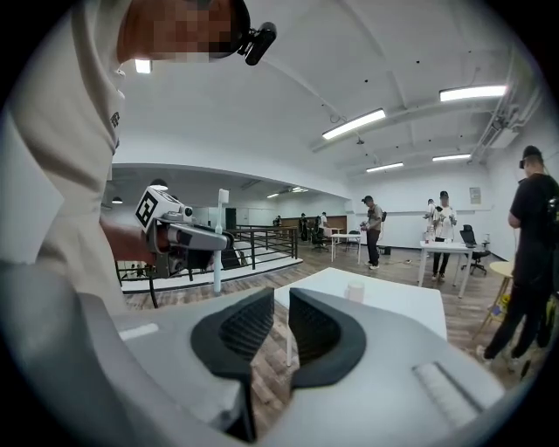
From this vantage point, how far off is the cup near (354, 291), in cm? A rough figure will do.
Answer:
The cup near (354, 291) sits about 52 cm away.
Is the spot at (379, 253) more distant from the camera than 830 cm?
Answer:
nope
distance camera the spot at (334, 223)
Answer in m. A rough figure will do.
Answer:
Roughly 6.12 m.
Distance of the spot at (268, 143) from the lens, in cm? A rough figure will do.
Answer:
About 296 cm.
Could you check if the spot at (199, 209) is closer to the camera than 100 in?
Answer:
nope
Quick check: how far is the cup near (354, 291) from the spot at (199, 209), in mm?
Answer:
6234 mm
